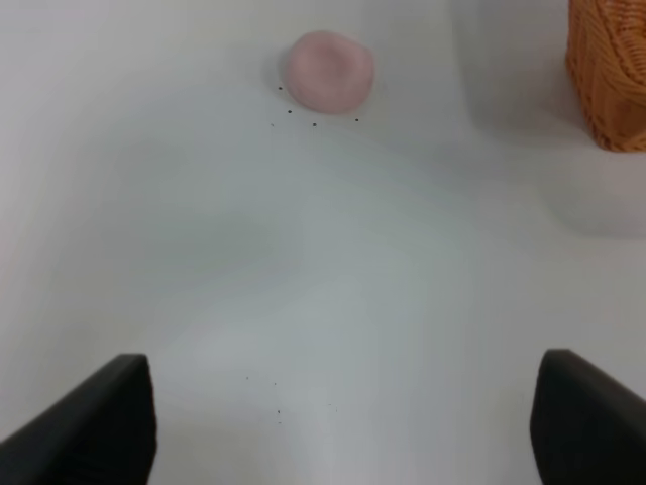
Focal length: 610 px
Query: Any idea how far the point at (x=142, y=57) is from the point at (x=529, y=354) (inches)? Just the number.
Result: 14.8
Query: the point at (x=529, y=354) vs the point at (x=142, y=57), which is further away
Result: point at (x=142, y=57)
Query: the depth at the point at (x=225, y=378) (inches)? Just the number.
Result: 14.7
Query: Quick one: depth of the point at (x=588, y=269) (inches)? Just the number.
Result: 16.9
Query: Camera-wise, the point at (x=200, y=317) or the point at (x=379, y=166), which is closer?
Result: point at (x=200, y=317)
